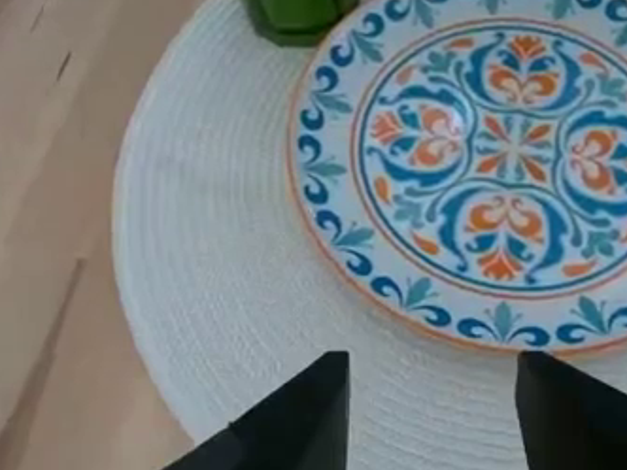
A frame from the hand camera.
Q1. Could you work out how far sideways the hand must move to line up with the patterned plate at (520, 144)?
A1. 2.1 inches right

Q2. The patterned plate: how far in front of the fingers, along the direction the hand points?
A2. 7.7 inches

Q3. Does pointing the jaws straight at the patterned plate require an upward or a downward shift in the gripper camera image?
A3. Up

